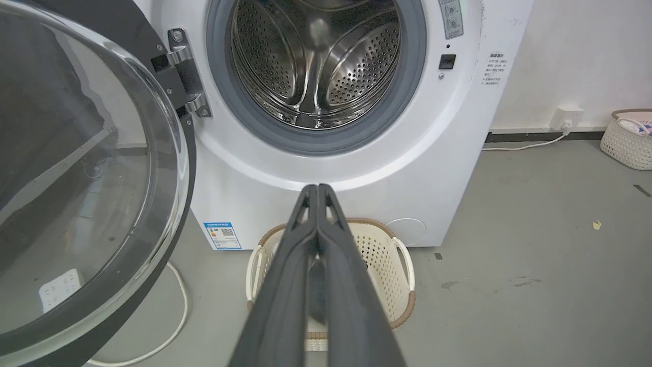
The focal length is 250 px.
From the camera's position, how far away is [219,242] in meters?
0.64

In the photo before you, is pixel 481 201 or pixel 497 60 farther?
pixel 481 201

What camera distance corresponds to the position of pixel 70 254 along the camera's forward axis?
273mm

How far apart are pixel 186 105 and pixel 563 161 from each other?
1.28 metres

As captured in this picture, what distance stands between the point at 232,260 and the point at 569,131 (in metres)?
1.35

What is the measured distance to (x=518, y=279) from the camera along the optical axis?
592 mm

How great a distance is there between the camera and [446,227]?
0.59 metres

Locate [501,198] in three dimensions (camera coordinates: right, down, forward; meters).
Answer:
(0.584, 0.067, 0.805)

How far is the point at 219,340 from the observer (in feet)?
1.70

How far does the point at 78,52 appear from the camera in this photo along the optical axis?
0.732 feet

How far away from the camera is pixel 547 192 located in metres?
0.81

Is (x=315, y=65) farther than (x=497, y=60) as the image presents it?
Yes

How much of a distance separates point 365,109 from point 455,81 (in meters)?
0.15

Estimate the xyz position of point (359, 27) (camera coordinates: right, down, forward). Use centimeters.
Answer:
(8.7, -36.9, 60.3)

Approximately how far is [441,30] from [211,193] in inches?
20.19

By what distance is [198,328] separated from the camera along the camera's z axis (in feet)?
1.76
